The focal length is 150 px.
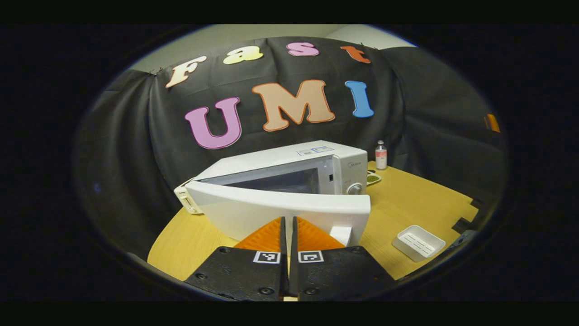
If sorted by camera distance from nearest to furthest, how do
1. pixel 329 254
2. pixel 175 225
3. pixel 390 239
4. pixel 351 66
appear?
pixel 329 254
pixel 390 239
pixel 175 225
pixel 351 66

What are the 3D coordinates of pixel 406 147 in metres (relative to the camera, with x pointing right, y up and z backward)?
(0.810, 0.141, -0.755)

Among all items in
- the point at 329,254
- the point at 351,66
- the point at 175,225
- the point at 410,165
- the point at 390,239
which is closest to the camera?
the point at 329,254

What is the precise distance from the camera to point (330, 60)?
0.560 meters

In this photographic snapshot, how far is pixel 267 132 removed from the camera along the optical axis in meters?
0.652

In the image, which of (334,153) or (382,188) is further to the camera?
(382,188)

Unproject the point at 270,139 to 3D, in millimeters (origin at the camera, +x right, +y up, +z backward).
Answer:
(-88, 139, -665)

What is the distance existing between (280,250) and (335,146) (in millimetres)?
347

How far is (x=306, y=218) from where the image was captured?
14.7 cm

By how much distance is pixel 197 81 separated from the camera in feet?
1.687

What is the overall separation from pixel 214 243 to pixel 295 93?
0.762 meters

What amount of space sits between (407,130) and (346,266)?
1.071 meters

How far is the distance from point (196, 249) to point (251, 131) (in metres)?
0.591

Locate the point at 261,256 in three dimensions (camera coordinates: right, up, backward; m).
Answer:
(-0.017, -0.061, -0.069)

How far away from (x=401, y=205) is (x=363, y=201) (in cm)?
36.6

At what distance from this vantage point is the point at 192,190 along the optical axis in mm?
237

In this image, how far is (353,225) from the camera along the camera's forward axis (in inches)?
5.17

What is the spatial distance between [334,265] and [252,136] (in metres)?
0.658

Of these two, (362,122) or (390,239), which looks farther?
(362,122)

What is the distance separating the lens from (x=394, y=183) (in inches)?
19.08

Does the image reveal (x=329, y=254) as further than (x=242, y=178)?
No

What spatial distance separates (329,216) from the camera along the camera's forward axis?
13.5cm

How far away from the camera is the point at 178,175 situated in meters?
0.643
